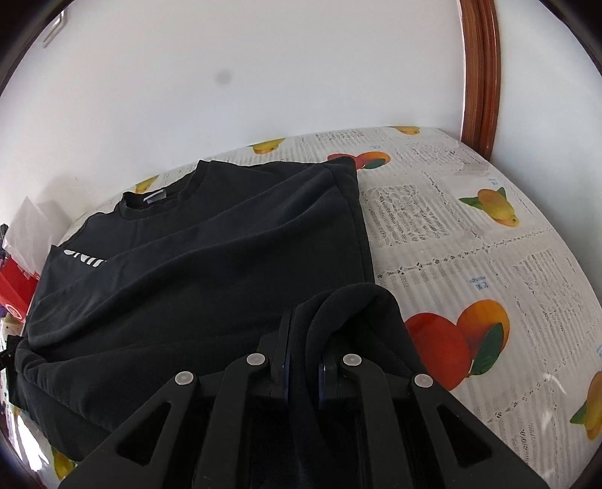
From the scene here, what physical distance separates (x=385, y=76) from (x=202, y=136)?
0.31 meters

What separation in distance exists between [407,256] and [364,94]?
29.4 centimetres

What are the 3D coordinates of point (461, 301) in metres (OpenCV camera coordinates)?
(0.100, 0.030, 0.125)

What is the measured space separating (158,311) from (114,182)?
394 millimetres

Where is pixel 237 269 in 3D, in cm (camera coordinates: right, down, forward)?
(-4.2, 0.9, 13.7)

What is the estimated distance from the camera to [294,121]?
32.5 centimetres

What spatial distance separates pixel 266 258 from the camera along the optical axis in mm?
140

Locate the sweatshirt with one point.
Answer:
(211, 241)

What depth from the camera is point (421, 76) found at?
27.0 cm

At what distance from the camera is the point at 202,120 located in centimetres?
29.8

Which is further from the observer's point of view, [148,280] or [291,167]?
[291,167]

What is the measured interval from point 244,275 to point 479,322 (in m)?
0.15

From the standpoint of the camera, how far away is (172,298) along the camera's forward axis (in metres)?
0.13

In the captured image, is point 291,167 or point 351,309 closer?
point 351,309

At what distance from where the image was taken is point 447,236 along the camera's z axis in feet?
0.54

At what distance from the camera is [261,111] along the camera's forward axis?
30.7 centimetres

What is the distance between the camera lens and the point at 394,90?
0.960ft
